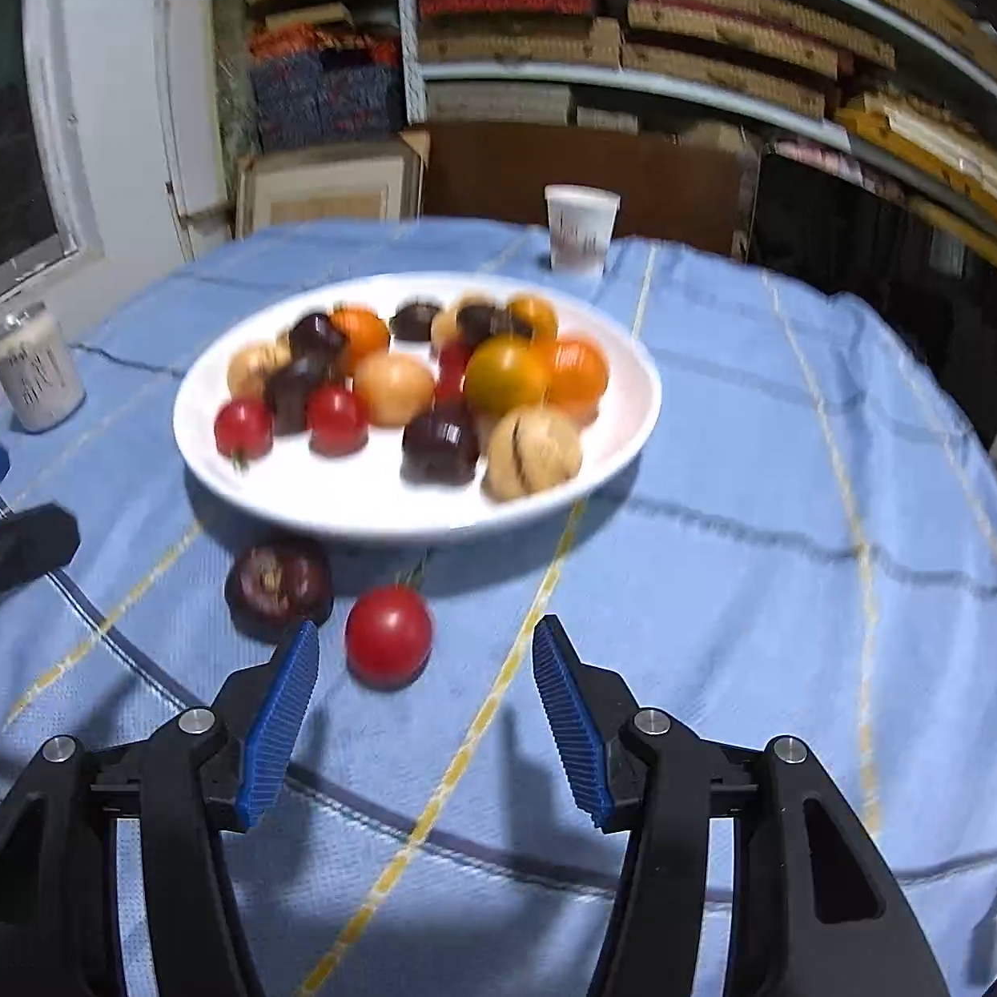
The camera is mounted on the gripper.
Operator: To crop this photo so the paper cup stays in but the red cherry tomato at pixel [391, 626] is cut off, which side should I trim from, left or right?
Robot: Left.
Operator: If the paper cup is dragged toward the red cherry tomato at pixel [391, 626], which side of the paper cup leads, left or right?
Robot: Left.
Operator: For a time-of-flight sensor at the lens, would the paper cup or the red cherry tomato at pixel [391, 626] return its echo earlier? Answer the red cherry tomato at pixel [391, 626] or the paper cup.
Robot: The red cherry tomato.
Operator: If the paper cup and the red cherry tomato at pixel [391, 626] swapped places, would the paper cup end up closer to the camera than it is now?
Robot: Yes.
